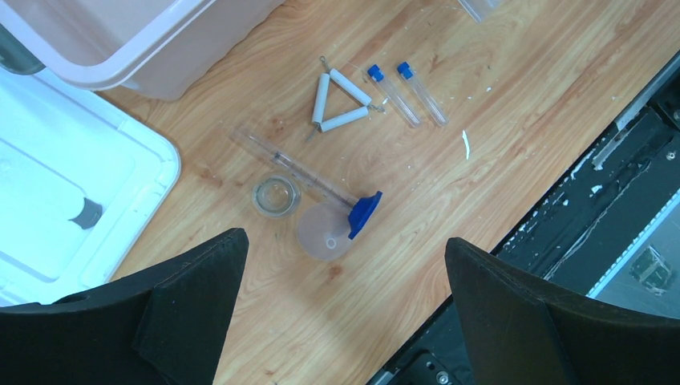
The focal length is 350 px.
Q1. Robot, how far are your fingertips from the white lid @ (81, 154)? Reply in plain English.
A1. The straight-line distance between the gripper tips and the white lid @ (81, 154) is 34.2 cm.

